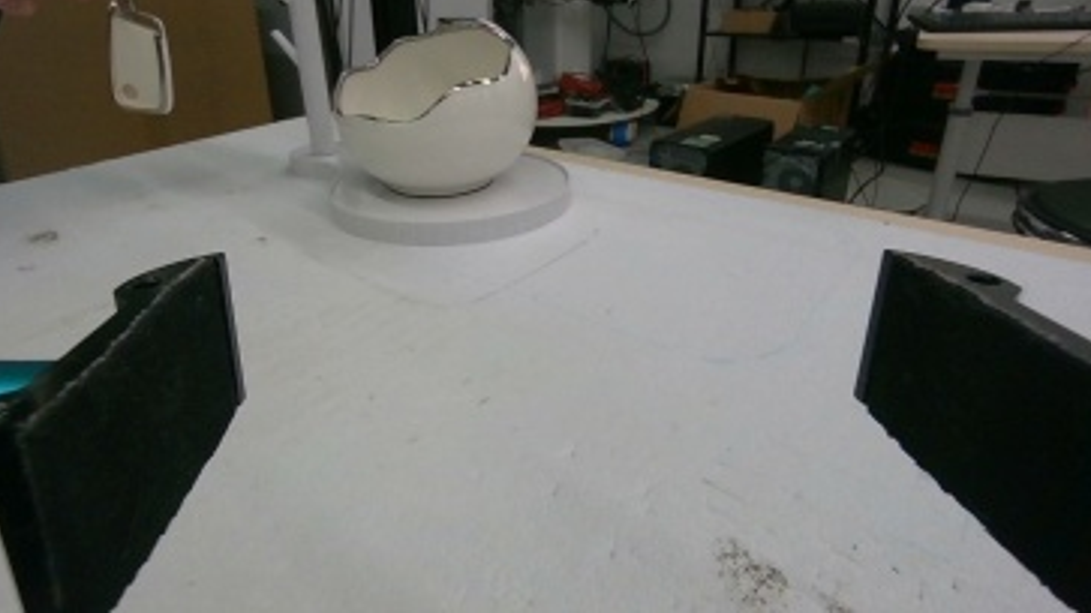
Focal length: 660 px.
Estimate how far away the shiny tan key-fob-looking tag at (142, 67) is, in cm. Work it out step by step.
Physical size ~ 6.3 cm
Edge pixels: (142, 13), (142, 109)
Size in the image = 109 - 13 = 96 px
Distance from the camera = focal length * physical size / size in the image = 660 * 6.3 / 96 = 43.3 cm
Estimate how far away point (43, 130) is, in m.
1.29
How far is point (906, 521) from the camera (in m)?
0.19
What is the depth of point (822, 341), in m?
0.27
